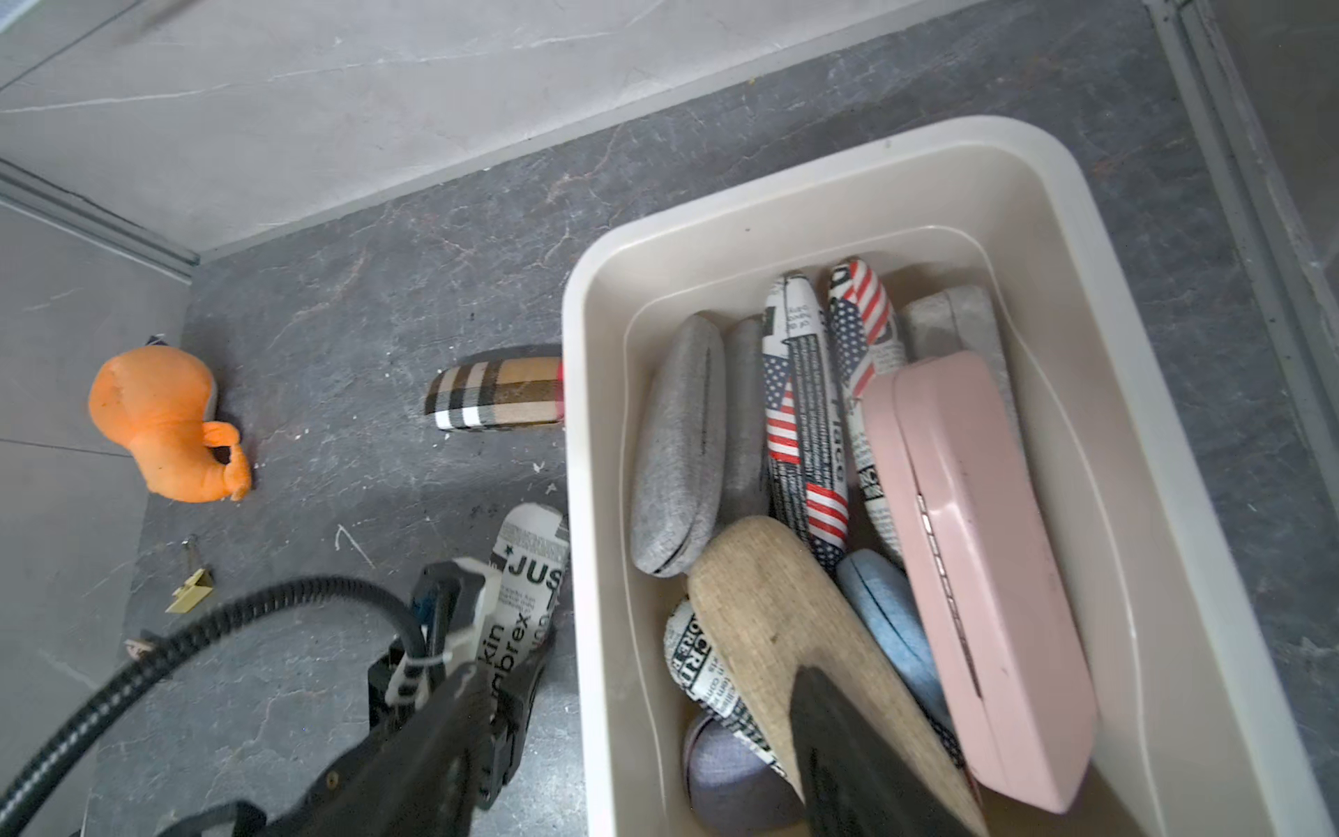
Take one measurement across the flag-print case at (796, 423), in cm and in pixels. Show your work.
True size ≈ 3.8 cm
Edges: (766, 426), (841, 421)
Size in pixels = sqrt((841 - 766)^2 + (426 - 421)^2) = 75 px
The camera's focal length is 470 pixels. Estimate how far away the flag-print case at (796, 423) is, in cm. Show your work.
Distance = focal length * true size / size in pixels = 470 * 3.8 / 75 = 23.8 cm
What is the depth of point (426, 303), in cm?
52.2
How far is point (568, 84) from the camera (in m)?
0.48
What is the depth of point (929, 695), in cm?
20.4
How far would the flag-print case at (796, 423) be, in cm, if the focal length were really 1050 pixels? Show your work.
Distance = focal length * true size / size in pixels = 1050 * 3.8 / 75 = 53.2 cm
